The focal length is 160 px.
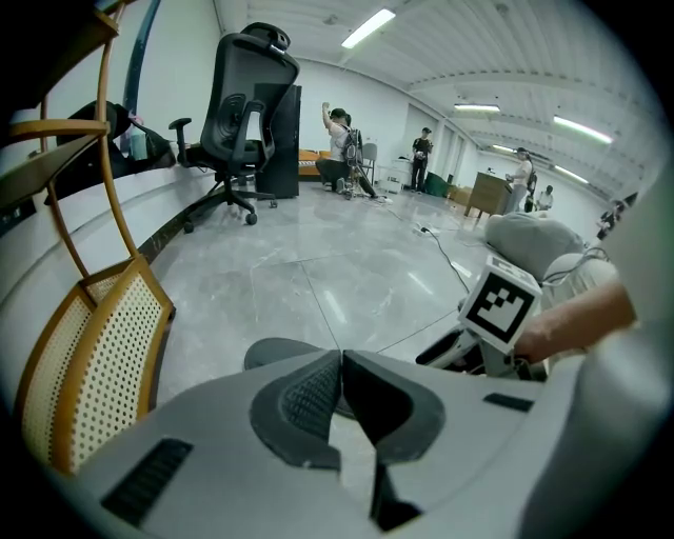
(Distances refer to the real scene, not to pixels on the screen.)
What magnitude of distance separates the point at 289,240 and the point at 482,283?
0.72m

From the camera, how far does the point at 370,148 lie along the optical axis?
225.3cm

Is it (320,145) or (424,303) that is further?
(320,145)

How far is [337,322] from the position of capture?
381 mm

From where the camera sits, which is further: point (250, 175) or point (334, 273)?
point (250, 175)

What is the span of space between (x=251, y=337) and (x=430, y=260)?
770 mm

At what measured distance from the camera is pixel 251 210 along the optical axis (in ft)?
2.72

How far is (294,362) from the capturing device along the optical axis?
81 millimetres

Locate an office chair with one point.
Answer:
(246, 105)

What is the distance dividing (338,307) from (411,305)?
0.22 metres

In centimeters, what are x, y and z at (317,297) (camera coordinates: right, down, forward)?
(-6.4, 7.6, 44.3)

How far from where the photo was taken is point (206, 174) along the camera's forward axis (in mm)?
1104

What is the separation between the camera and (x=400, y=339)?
0.35 meters

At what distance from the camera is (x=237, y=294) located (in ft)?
1.36

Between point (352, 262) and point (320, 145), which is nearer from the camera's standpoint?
point (352, 262)

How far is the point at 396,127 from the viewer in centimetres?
321.4

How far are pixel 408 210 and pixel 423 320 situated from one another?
5.110 feet

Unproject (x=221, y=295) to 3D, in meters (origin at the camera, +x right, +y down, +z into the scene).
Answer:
(-0.350, 0.072, 0.401)
